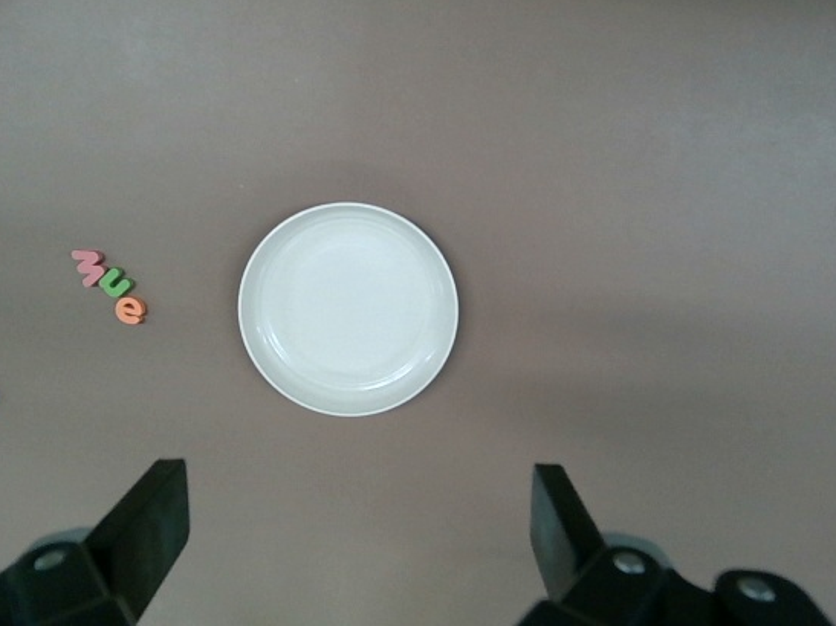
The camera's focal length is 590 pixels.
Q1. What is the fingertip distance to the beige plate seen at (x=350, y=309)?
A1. 39.2 cm

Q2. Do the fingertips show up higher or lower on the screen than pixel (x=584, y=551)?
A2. higher

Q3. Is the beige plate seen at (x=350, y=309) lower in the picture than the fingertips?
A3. no

